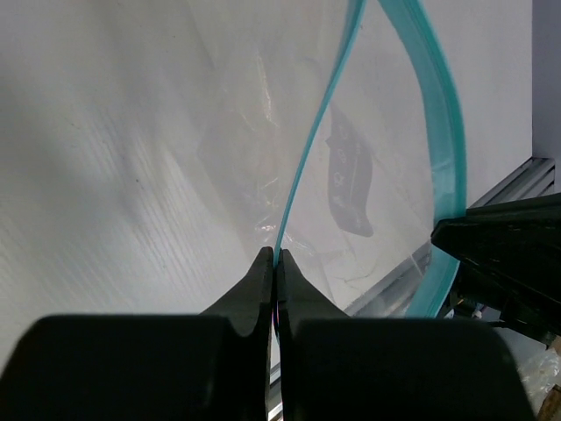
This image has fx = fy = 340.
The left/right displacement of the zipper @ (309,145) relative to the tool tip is 2.6 centimeters to the right.
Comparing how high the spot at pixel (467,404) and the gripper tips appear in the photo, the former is lower.
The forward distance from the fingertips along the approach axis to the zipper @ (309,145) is 15.9 centimeters.
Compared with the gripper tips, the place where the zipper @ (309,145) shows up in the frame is higher.
